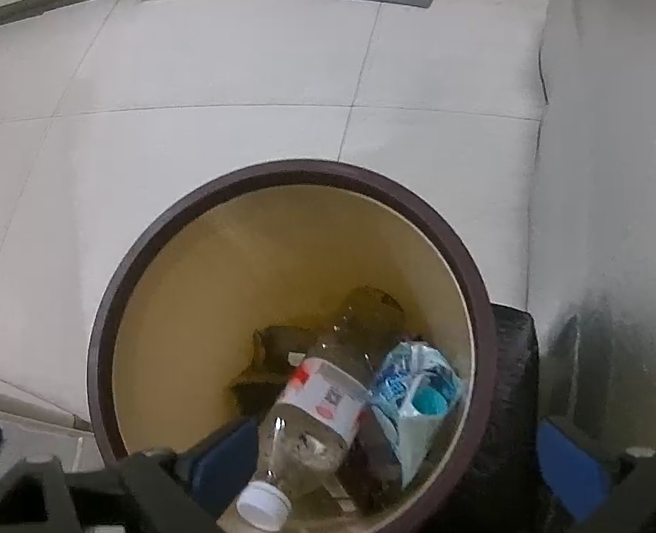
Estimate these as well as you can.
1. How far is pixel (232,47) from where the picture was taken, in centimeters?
115.2 cm.
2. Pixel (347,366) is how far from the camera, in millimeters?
403 mm.
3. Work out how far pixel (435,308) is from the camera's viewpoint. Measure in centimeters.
39.4 cm.
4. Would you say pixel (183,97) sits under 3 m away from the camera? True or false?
True.
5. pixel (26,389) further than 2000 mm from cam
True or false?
False.
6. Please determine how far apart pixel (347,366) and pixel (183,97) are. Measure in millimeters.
916 mm.
